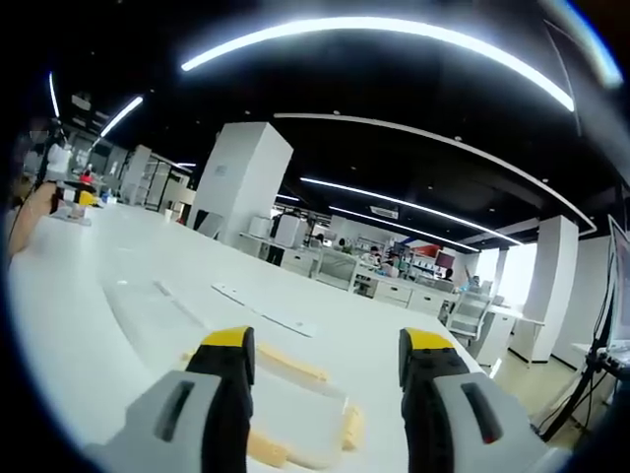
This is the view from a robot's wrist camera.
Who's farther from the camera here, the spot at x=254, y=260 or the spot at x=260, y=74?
spot at x=260, y=74
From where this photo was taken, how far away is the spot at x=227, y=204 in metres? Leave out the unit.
3.07
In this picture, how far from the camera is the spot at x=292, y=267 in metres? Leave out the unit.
2.59
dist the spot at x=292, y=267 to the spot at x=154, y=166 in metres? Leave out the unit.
5.28
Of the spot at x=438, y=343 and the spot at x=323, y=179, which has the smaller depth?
spot at x=438, y=343
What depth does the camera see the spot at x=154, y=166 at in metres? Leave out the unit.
4.13
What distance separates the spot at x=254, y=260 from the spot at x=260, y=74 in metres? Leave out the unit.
2.65
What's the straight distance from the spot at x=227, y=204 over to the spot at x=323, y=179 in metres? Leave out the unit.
2.89
